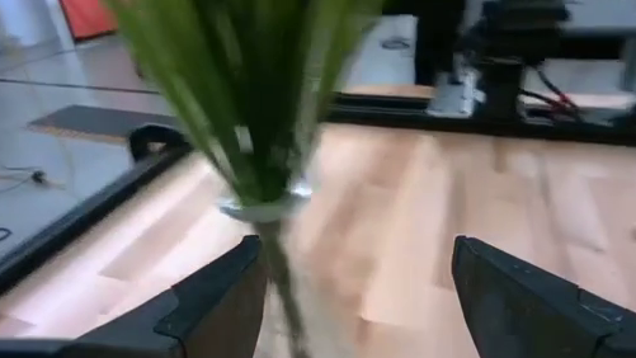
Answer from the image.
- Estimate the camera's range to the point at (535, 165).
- about 44.2 centimetres
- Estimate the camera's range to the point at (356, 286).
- about 30.8 centimetres
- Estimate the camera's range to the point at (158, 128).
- about 50.7 centimetres
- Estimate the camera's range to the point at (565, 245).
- about 33.0 centimetres
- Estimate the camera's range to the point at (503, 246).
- about 33.4 centimetres
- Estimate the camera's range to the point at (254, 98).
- about 12.5 centimetres
